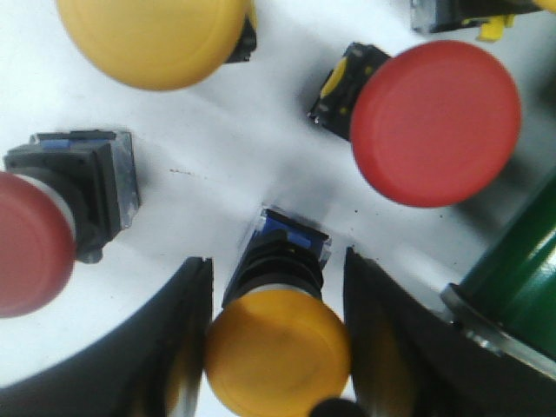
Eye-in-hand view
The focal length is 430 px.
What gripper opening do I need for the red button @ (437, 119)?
38 mm
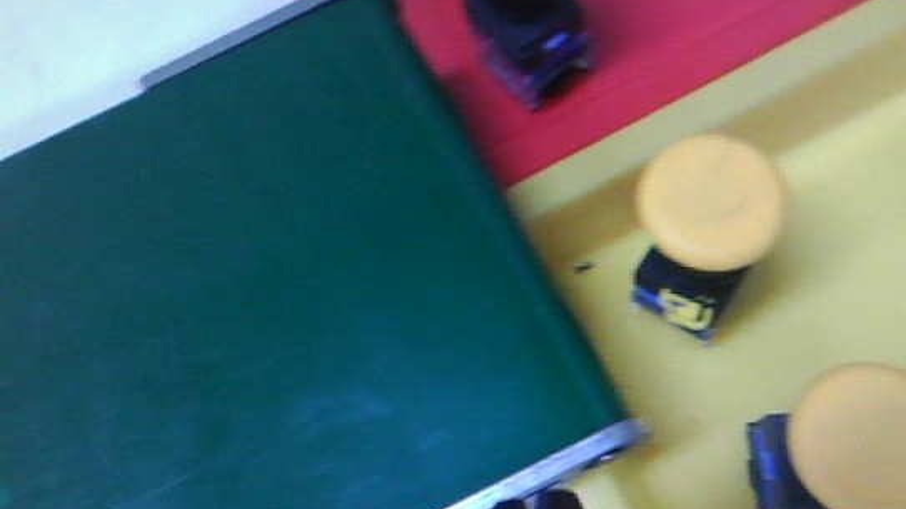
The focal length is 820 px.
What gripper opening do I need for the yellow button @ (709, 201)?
37 mm
